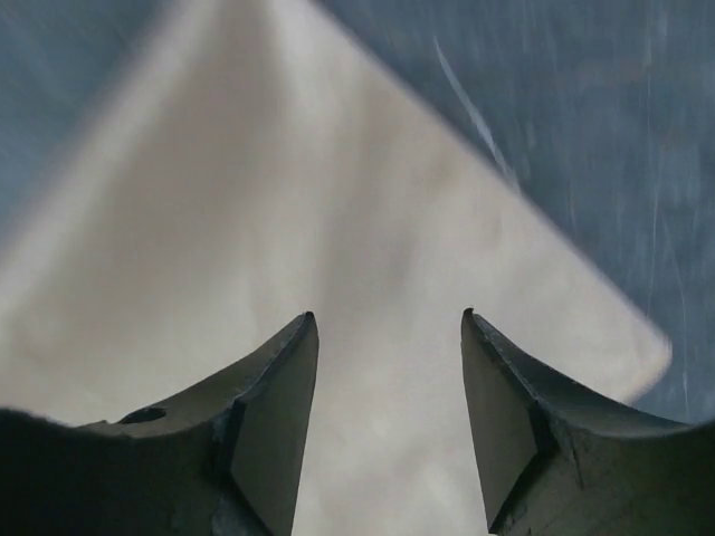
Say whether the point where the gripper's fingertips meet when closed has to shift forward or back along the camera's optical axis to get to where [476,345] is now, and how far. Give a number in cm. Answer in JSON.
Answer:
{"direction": "back", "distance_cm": 2.8}

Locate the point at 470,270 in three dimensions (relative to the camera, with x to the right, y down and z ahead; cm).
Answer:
(5.2, 0.1, 21.6)

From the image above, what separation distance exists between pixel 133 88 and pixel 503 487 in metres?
0.175

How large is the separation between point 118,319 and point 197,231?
0.045 meters

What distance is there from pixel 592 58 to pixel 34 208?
234 millimetres

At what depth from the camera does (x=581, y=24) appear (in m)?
0.206

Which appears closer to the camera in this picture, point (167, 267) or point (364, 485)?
point (167, 267)

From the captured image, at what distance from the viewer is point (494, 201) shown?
0.212 meters

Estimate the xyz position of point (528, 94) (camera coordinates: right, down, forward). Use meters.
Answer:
(0.075, -0.076, 0.206)

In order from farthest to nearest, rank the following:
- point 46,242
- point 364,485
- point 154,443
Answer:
point 364,485 → point 46,242 → point 154,443

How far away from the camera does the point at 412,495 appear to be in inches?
9.08

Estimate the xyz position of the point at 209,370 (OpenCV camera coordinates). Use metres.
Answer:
(-0.060, 0.042, 0.201)

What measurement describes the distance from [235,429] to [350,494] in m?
0.170

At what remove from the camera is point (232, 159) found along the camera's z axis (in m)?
0.189

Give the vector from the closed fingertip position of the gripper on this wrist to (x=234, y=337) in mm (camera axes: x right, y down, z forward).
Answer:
(-60, 11, 52)

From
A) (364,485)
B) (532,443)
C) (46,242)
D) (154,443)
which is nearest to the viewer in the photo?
(154,443)

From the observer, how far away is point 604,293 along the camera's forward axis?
23.3 centimetres

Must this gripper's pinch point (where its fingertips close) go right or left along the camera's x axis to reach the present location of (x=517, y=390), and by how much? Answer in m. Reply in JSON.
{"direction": "right", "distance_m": 0.019}

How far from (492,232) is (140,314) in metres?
0.150

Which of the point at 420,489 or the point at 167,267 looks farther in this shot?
the point at 420,489

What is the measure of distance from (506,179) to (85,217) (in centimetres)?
16.9

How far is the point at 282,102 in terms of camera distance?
0.188 meters

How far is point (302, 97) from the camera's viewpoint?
0.621ft

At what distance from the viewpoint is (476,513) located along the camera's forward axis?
0.240 meters

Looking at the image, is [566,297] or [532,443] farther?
[566,297]

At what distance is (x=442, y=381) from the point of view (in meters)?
0.223

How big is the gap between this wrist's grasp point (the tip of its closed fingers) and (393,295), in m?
0.062
